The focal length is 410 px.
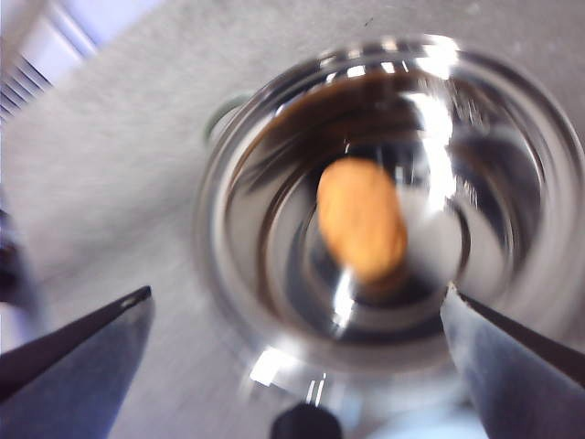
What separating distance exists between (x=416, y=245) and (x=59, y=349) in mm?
283

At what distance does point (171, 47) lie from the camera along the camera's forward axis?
590 millimetres

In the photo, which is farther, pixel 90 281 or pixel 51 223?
pixel 51 223

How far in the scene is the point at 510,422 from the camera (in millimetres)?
98

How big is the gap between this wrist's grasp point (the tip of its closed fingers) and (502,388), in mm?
61

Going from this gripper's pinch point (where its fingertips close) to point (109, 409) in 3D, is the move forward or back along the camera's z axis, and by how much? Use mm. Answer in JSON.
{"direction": "back", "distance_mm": 30}

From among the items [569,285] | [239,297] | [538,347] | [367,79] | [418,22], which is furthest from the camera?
[418,22]

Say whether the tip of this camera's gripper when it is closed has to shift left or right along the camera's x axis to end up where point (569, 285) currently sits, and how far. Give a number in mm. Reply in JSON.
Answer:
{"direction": "right", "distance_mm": 134}

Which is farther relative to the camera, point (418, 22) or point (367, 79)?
point (418, 22)

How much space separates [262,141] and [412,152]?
0.410 ft

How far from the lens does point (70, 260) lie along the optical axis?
1.512 ft

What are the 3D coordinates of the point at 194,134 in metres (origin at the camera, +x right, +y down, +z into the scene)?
(-0.128, -0.101, 0.500)

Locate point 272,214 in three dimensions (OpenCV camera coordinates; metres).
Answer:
(-0.022, -0.003, 0.338)

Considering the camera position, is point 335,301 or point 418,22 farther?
point 418,22

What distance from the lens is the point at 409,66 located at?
0.29m

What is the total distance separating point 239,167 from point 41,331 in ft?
0.99

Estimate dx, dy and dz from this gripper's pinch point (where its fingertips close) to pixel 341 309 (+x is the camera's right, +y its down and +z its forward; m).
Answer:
(0.033, 0.046, 0.191)

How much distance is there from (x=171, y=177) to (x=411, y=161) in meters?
0.28

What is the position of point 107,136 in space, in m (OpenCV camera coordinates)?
(-0.250, -0.106, 0.539)

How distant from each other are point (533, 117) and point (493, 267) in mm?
113

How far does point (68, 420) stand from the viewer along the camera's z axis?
8.8 centimetres

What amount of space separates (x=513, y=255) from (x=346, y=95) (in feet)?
0.55

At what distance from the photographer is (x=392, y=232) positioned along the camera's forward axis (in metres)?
0.27

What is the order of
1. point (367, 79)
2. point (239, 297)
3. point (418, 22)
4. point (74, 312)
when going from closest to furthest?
point (239, 297), point (367, 79), point (74, 312), point (418, 22)

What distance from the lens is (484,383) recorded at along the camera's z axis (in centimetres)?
10.8

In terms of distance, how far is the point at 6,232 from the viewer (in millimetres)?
508

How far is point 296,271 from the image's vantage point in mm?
345
